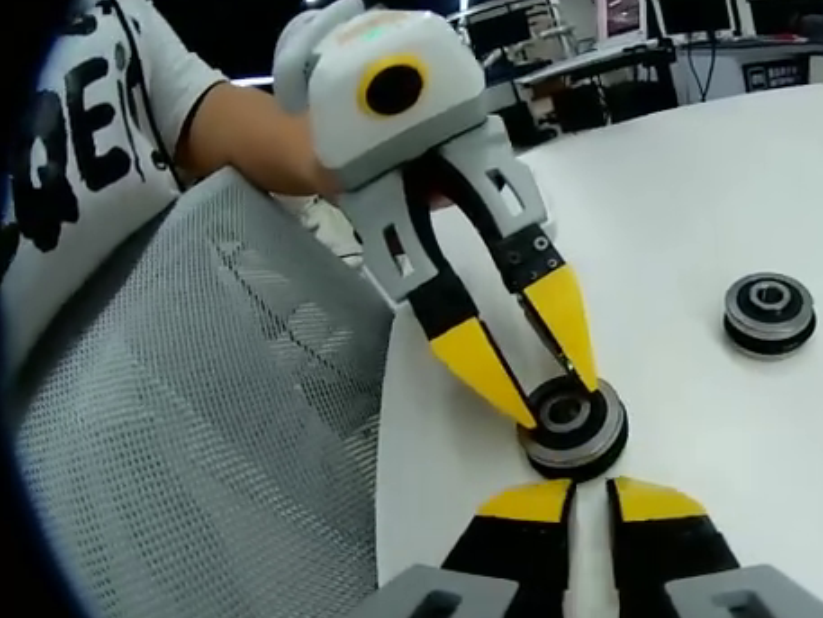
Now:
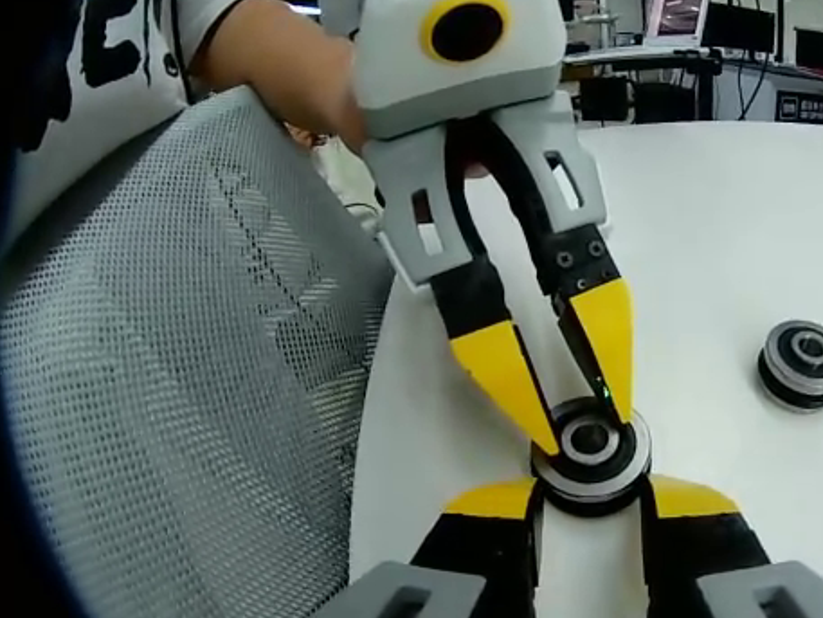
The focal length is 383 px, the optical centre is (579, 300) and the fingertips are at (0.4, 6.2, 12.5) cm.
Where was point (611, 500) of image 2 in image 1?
[588, 463]
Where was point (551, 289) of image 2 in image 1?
[513, 286]
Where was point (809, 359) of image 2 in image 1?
[770, 307]
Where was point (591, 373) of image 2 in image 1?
[556, 352]
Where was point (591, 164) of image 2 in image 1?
[528, 173]
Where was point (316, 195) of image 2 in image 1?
[310, 252]
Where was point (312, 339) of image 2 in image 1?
[338, 389]
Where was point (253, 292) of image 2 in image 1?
[268, 345]
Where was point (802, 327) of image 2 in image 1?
[759, 278]
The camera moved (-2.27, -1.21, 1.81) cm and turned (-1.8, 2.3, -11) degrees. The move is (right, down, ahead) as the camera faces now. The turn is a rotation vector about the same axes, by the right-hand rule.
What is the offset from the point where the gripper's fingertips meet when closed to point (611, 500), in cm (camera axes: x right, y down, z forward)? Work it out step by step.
Same point in image 1: (588, 463)
Lens distortion: large, but it has little effect on this depth
Corrected for the turn = (588, 463) rotated by (1.8, -2.3, 11) degrees = (543, 447)
Disparity in x = 543 − 611 = -68 px
Pixels from centre = 543 − 579 = -36 px
Depth = (focal length × move right − pixels from centre × move ahead) / disparity = (383 × (-2.27) − (-36) × 1.81) / (-68) = (-869.41 − (-65.16)) / (-68) = -804.25 / (-68) = 11.8 cm
Right of the camera ≈ 1.1 cm
Down from the camera ≈ 6.8 cm
Offset = (right, down, depth) − fingertips = (1.1, 6.8, 11.8) − (0.4, 6.2, 12.5) = (0.7, 0.6, -0.7) cm
Would closing now pinch that exact spot? yes
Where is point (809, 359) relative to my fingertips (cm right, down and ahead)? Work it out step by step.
Same point in image 1: (770, 307)
Lens distortion: too large to triangulate
Depth by eye ≈ 13.8 cm
Right of the camera ≈ 9.6 cm
Down from the camera ≈ 2.5 cm
Offset = (right, down, depth) − fingertips = (9.6, 2.5, 13.8) − (0.4, 6.2, 12.5) = (9.2, -3.7, 1.3) cm
Would closing now pinch that exact spot? no
